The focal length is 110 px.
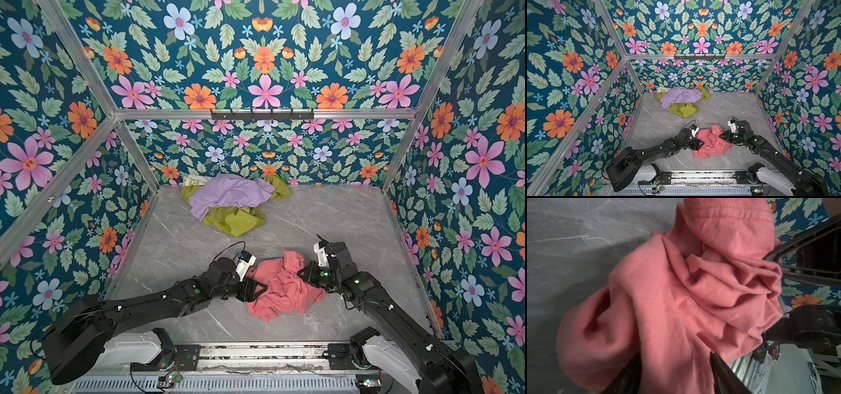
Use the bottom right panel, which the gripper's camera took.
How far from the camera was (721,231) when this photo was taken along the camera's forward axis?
99mm

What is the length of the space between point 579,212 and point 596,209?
23mm

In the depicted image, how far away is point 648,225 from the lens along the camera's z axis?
0.677 feet

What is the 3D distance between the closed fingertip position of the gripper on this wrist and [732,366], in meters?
0.215

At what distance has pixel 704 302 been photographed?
119mm

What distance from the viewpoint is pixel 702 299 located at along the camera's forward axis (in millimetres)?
119

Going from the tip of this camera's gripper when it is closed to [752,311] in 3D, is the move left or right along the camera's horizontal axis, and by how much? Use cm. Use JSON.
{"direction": "right", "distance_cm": 7.9}

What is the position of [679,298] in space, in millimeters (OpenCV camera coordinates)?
(2, 1, 121)

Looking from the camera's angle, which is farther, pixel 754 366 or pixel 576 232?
pixel 754 366

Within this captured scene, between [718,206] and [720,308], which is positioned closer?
[718,206]

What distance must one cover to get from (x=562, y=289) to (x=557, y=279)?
0.037ft

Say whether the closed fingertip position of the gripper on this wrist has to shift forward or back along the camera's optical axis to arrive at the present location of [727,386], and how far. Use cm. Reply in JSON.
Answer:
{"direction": "back", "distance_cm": 3.0}

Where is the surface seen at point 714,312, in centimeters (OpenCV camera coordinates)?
(3.9, 1.6, 11.6)

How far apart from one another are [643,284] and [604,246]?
124mm

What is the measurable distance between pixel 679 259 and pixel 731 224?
0.056 metres

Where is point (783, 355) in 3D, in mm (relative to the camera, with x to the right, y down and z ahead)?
(387, 201, 402)

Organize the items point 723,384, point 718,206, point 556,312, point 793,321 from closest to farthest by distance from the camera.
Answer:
point 723,384
point 718,206
point 556,312
point 793,321

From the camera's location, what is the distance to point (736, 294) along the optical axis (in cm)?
11.2

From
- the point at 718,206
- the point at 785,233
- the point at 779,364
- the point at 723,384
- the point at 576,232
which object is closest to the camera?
the point at 723,384

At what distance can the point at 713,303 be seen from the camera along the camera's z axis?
0.391 ft

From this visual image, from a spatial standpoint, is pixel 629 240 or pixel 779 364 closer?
pixel 629 240

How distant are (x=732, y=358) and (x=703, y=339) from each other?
0.039 metres

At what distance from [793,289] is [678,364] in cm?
71.1

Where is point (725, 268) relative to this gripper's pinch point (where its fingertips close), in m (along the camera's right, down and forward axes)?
(0.046, -0.077, 0.010)

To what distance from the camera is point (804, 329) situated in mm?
249

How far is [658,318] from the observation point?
8.3cm

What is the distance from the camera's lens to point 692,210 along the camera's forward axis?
103 millimetres
